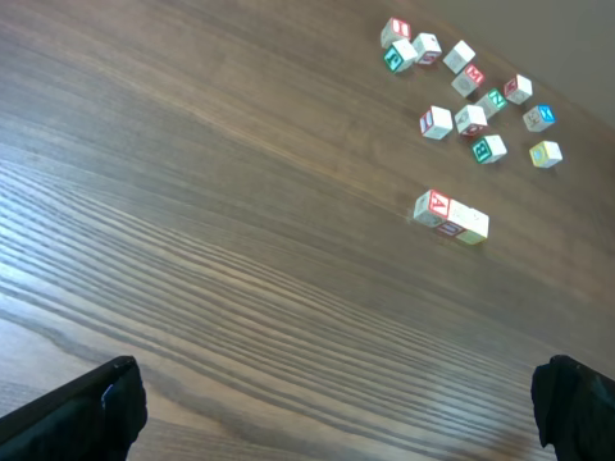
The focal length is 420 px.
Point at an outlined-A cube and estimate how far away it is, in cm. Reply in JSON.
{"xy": [545, 154], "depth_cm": 63.0}
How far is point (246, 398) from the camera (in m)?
0.359
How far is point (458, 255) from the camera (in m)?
0.514
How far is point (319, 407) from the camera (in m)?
0.382
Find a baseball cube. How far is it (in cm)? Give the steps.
Position in the image: (437, 121)
Opposite edges: (436, 106), (436, 138)
Size in pixels = 138 - 106 = 32 px
Physical size ~ 4.1 cm
Distance from the camera = focal length * physical size / size in pixels = 420 * 4.1 / 32 = 53.8 cm
